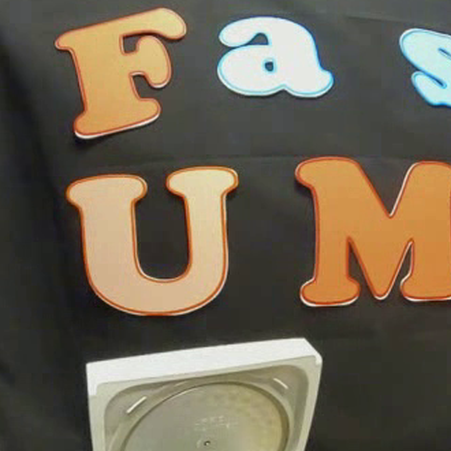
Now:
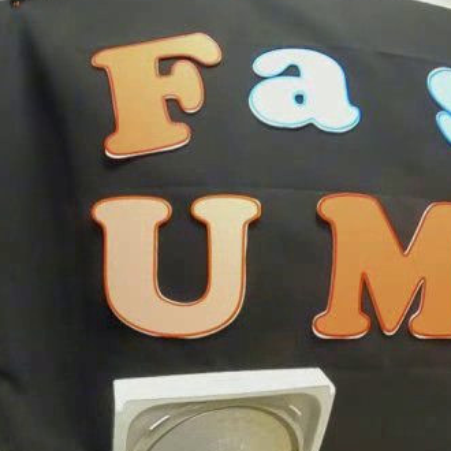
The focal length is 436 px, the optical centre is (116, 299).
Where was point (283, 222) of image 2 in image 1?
[262, 190]
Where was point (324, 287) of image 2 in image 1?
[309, 254]
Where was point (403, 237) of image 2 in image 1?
[387, 199]
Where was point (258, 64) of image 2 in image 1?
[225, 35]
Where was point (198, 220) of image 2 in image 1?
[175, 195]
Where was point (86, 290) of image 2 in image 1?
[68, 273]
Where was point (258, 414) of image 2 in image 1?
[242, 390]
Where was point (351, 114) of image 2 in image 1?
[324, 78]
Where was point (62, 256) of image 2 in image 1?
[40, 240]
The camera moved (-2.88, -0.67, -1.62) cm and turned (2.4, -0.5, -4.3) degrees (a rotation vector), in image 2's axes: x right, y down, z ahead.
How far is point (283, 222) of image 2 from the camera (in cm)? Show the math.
Match in image 1: (262, 190)
Lens distortion: too large to triangulate
Estimated depth: about 81.6 cm
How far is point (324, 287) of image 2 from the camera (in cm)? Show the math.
Match in image 1: (309, 254)
Lens distortion: too large to triangulate
Estimated depth: about 80.4 cm
